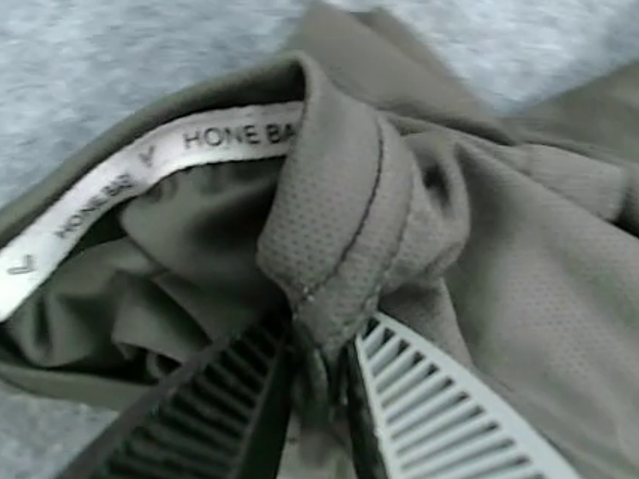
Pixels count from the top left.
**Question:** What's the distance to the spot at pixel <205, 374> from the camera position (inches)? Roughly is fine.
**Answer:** about 4 in

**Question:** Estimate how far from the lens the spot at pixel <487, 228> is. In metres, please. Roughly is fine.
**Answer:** about 0.15 m

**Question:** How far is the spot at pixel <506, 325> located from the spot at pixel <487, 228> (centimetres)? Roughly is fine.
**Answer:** about 2 cm

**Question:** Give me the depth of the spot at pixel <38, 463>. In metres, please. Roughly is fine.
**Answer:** about 0.15 m

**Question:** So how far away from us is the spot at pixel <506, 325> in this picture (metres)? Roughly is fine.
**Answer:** about 0.15 m

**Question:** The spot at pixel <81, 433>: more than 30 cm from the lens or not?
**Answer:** no

